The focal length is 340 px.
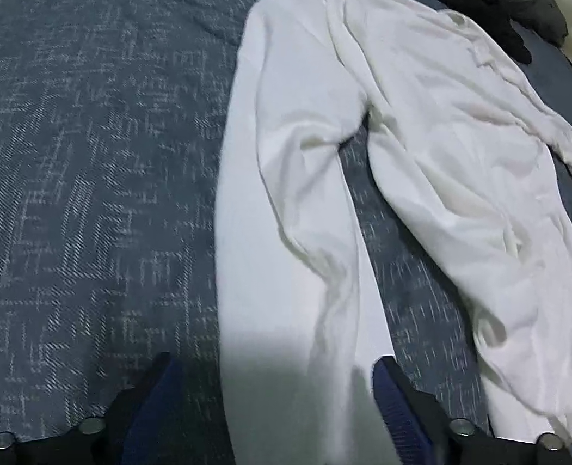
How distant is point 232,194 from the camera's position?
6.44 inches

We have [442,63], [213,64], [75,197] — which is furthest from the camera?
[442,63]

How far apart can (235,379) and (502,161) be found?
29.5cm

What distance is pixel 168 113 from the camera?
0.18 m

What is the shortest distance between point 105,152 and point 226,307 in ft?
0.34

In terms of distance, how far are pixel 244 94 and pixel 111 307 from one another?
0.14 meters

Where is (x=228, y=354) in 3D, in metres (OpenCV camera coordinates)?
(-0.024, 0.050, 0.131)

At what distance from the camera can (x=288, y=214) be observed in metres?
0.16

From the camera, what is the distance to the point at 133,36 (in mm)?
193

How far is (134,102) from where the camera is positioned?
0.17 meters

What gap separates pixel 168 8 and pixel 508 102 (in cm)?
37.2

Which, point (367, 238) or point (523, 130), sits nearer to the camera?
point (367, 238)

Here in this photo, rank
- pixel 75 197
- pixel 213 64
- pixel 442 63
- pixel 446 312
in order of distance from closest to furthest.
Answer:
pixel 75 197
pixel 446 312
pixel 213 64
pixel 442 63

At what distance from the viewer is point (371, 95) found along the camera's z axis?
8.51 inches

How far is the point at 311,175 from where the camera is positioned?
17.7cm

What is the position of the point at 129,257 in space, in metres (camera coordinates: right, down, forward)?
(-0.069, 0.010, 0.138)

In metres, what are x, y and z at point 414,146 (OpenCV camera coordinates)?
(0.088, -0.060, 0.213)

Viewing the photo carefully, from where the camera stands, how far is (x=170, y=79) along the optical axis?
18.5cm

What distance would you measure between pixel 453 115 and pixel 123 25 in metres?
0.28

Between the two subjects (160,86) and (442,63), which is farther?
(442,63)

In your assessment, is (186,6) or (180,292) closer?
(180,292)

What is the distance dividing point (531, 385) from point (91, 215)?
0.929 feet

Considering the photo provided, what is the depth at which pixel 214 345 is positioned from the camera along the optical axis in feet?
0.43
